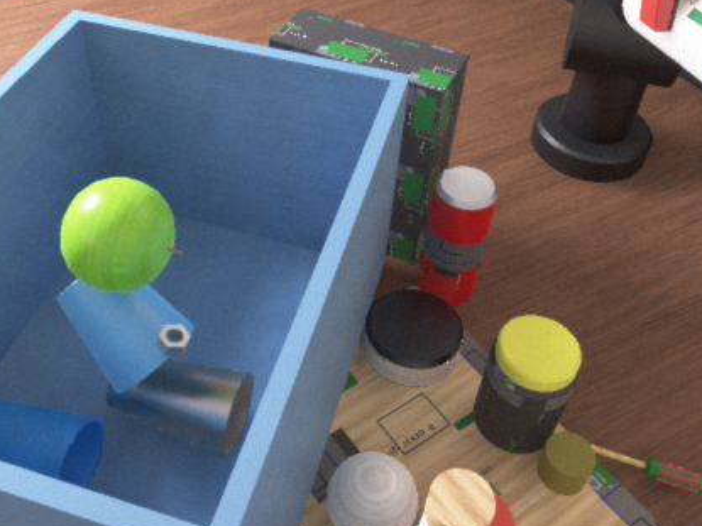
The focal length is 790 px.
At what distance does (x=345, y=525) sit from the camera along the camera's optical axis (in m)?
0.560

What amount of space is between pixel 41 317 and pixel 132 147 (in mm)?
178

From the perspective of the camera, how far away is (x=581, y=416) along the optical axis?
68.1cm

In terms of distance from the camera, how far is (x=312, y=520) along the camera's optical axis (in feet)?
1.983

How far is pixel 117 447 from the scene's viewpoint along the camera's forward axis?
0.628m

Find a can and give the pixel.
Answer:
(457, 234)

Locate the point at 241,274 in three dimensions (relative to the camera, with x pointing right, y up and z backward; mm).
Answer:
(-106, -11, -756)

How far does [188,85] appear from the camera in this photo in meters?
0.672

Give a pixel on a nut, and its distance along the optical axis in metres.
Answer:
(173,334), 0.552 metres

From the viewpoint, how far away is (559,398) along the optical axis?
59.3 centimetres

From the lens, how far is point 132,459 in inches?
24.51

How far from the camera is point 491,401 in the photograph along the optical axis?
0.622 meters

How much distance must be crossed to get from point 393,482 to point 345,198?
0.655 feet

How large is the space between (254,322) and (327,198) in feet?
0.429

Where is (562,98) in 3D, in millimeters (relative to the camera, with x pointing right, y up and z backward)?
(248, 193, -928)
